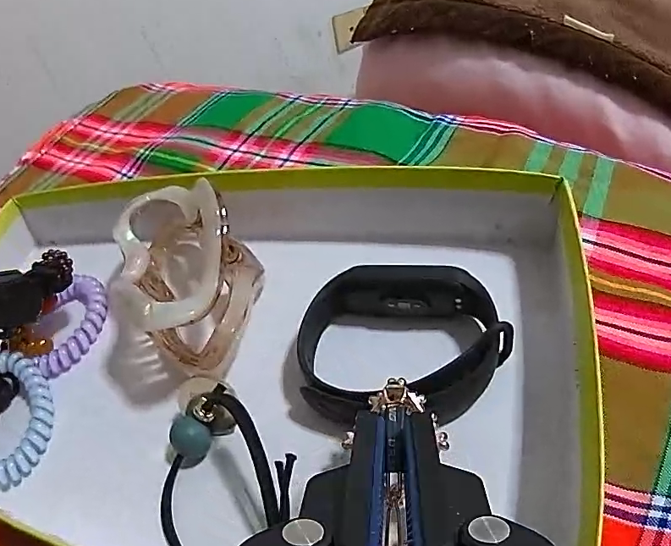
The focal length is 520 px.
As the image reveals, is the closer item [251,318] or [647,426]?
[647,426]

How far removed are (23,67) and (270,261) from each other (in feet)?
2.595

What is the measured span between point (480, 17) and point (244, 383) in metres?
0.322

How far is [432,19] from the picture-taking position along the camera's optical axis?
0.376 metres

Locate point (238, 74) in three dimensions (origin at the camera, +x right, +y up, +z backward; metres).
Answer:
(-0.203, 0.402, -0.997)

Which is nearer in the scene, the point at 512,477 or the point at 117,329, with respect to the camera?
the point at 512,477

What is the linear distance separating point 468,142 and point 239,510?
0.645 ft

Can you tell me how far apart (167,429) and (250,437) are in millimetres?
43

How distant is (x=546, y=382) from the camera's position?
148 millimetres

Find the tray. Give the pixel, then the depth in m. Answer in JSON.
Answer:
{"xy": [570, 273], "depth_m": 0.151}

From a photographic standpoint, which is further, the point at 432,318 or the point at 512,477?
the point at 432,318

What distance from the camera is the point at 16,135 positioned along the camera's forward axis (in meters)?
0.764

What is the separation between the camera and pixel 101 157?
322 mm

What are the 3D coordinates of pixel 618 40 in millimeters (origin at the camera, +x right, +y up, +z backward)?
(195, 169, -304)

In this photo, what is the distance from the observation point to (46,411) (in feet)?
0.570

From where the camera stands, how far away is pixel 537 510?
12.2 centimetres

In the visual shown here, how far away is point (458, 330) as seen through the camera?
6.69 inches

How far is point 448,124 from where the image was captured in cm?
26.2
